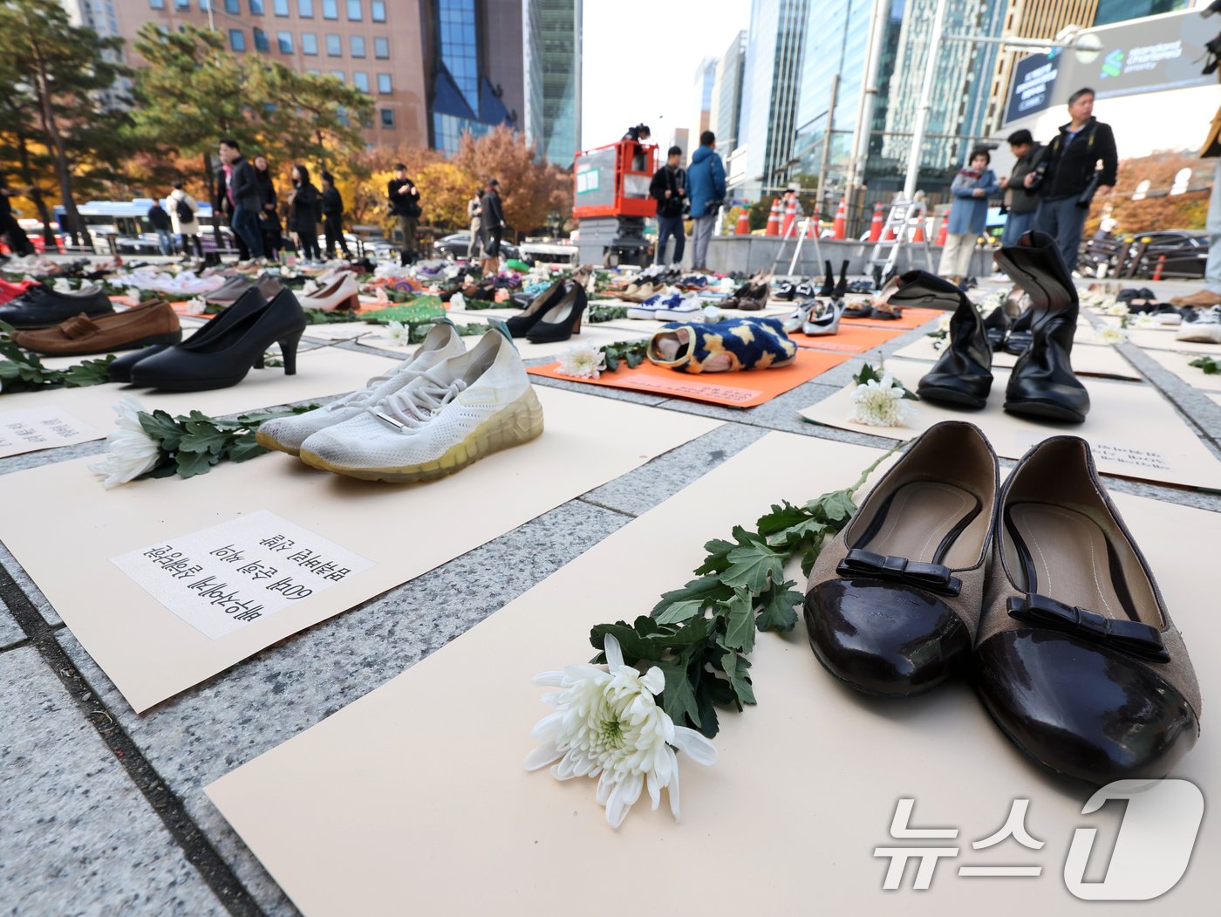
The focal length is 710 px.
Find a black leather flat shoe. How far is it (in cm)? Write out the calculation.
Pixel: (1080, 629)
Edge pixels: (1033, 448), (1119, 778)
Apparent size = √((1119 - 1033)² + (778 - 448)²) = 341 px
True size ≈ 14.8 cm
Depth = focal length · true size / apparent size = 710 · 14.8 / 341 = 30.8 cm
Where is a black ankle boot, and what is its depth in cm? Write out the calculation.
Pixel: (1047, 332)
Edge pixels: (1035, 232), (1053, 418)
Apparent size = √((1053 - 1035)² + (418 - 232)²) = 187 px
True size ≈ 19.1 cm
Depth = focal length · true size / apparent size = 710 · 19.1 / 187 = 72.5 cm
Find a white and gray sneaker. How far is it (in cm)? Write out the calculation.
Pixel: (435, 419)
Edge pixels: (305, 463), (530, 385)
Apparent size = √((530 - 305)² + (463 - 385)²) = 238 px
True size ≈ 18.8 cm
Depth = focal length · true size / apparent size = 710 · 18.8 / 238 = 56.1 cm
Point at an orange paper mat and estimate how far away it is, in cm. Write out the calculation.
Pixel: (712, 381)
Edge pixels: (528, 372), (849, 357)
Apparent size = √((849 - 528)² + (372 - 357)²) = 321 px
True size ≈ 40.6 cm
Depth = focal length · true size / apparent size = 710 · 40.6 / 321 = 89.8 cm
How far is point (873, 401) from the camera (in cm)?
68.6
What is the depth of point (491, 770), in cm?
30.8
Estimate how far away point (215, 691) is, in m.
0.341
